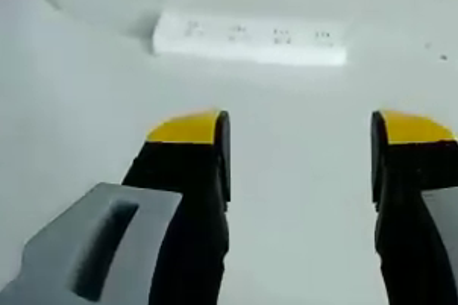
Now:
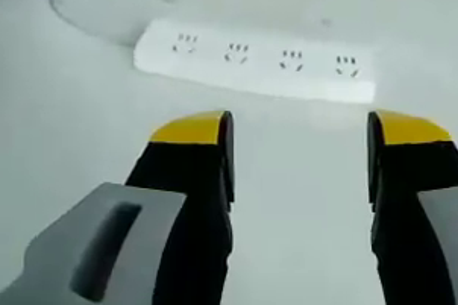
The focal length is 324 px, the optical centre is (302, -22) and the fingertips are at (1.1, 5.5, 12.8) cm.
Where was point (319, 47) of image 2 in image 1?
[302, 26]
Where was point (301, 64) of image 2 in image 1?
[289, 39]
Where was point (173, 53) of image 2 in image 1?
[187, 37]
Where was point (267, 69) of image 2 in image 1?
[262, 43]
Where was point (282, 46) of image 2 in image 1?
[273, 26]
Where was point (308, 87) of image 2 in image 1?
[294, 56]
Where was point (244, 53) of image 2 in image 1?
[243, 33]
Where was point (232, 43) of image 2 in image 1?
[233, 26]
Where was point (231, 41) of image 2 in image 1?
[232, 25]
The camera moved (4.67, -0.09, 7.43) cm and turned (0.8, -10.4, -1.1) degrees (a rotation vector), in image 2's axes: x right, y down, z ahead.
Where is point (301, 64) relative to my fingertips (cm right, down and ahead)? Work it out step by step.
In image 1: (289, 39)
Lens distortion: small
Without the rotation = (289, 39) rotated by (-0.8, 10.4, 1.1) degrees = (347, 45)
Shift in x = 347 - 301 = 46 px
Pixels from centre = 347 - 302 = 45 px
Depth = (focal length * move right - pixels from centre * move ahead) / shift = (324 * 4.67 - 45 * 7.43) / 46 = (1513.08 - 334.35) / 46 = 1178.73 / 46 = 25.6 cm
Right of the camera ~ -0.1 cm
Down from the camera ~ 7.0 cm
Offset = (right, down, depth) - fingertips = (-0.1, 7.0, 25.6) - (1.1, 5.5, 12.8) = (-1.2, 1.5, 12.8) cm
Is that point where the fingertips would close? no
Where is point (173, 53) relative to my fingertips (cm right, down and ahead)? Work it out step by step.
In image 1: (187, 37)
Lens distortion: significant, but it mostly cancels in the depth
Without the rotation = (187, 37) rotated by (-0.8, 10.4, 1.1) degrees = (249, 37)
Shift in x = 249 - 173 = 76 px
Pixels from centre = 249 - 302 = -53 px
Depth = (focal length * move right - pixels from centre * move ahead) / shift = (324 * 4.67 - (-53) * 7.43) / 76 = (1513.08 - (-393.79)) / 76 = 1906.87 / 76 = 25.1 cm
Right of the camera ~ -10.8 cm
Down from the camera ~ 6.3 cm
Offset = (right, down, depth) - fingertips = (-10.8, 6.3, 25.1) - (1.1, 5.5, 12.8) = (-11.9, 0.8, 12.3) cm
Is that point where the fingertips would close? no
